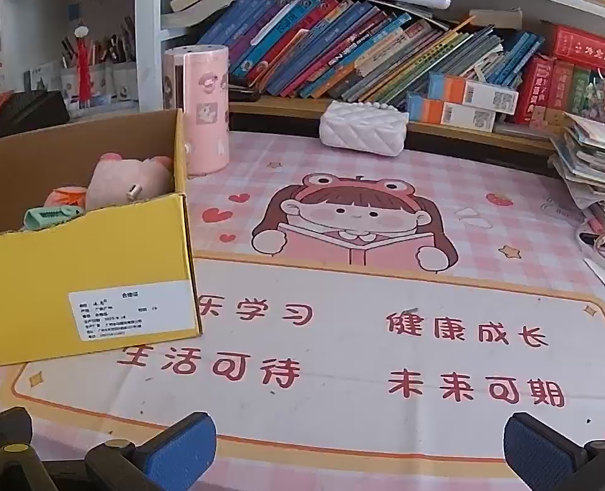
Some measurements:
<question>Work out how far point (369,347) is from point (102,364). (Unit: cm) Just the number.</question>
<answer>20.0</answer>
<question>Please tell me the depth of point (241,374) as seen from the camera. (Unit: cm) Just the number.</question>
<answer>31.1</answer>
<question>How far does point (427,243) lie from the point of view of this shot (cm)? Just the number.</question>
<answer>46.7</answer>
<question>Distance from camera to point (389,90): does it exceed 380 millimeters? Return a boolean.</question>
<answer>true</answer>
